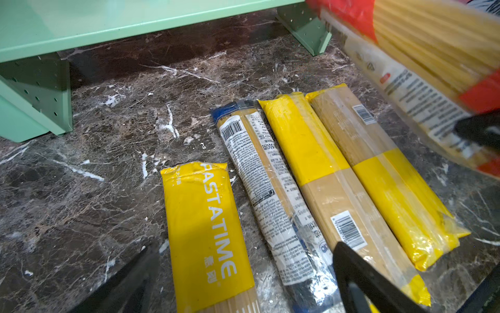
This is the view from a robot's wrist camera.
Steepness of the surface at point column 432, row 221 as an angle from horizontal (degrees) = 6
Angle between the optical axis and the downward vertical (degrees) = 28
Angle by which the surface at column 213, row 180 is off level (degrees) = 14
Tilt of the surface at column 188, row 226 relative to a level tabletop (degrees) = 8
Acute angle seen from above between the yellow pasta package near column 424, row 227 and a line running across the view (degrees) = 69
